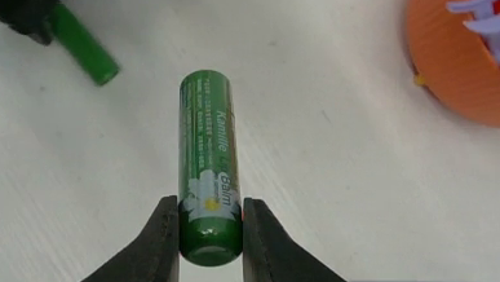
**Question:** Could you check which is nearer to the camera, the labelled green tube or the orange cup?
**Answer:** the labelled green tube

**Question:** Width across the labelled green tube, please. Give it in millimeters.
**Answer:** 17 mm

